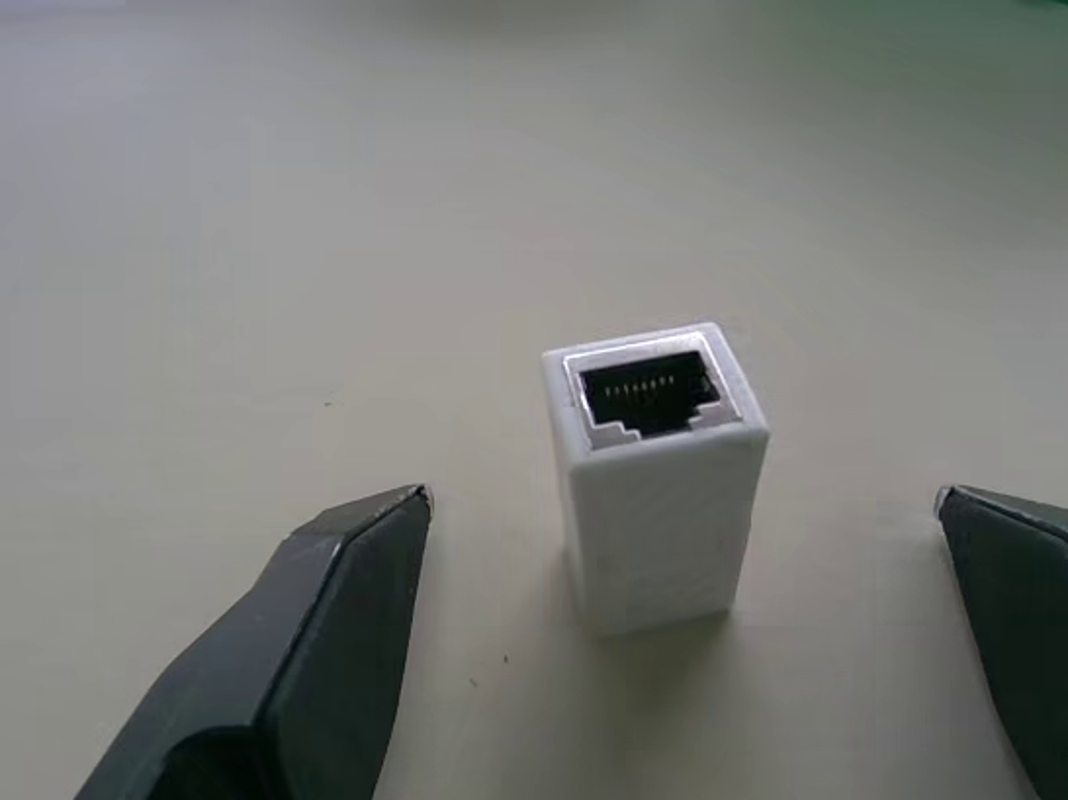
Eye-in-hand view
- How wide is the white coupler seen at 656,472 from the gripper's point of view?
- About 2.1 centimetres.
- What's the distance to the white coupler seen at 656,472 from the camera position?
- 8.0 centimetres or so.
